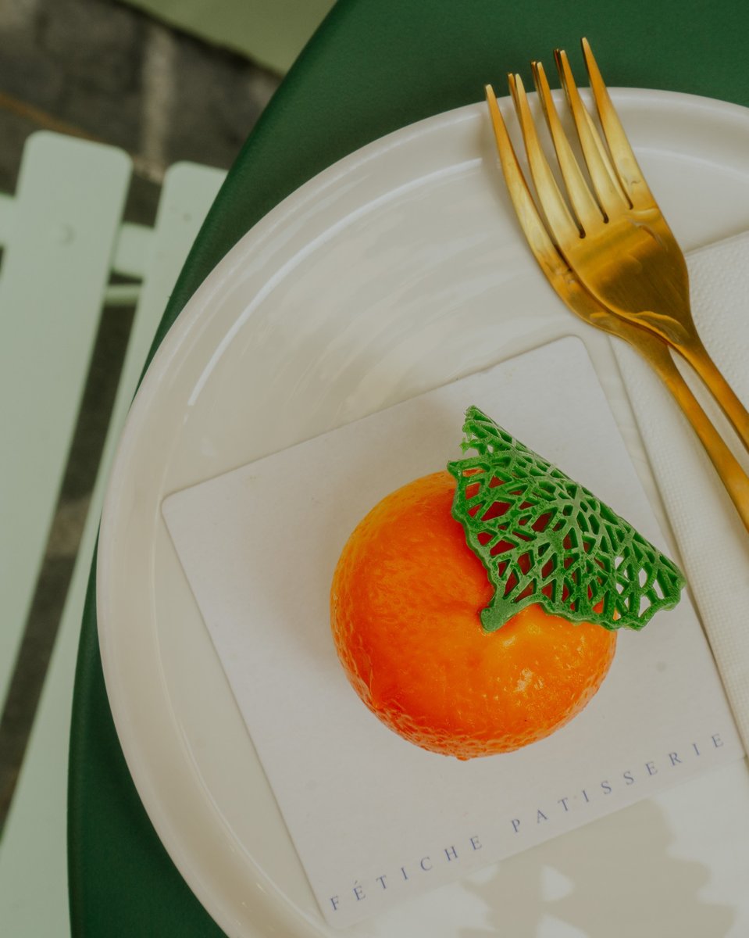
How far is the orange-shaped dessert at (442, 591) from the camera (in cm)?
30.5
